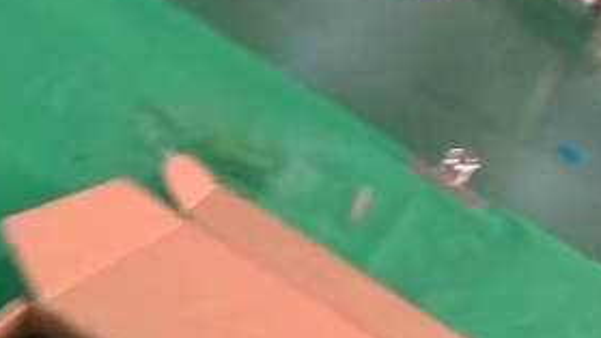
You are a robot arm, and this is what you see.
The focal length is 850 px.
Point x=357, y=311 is 0 inches above the tabletop.
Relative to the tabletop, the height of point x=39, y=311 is 2 inches.
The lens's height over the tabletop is 13 inches.
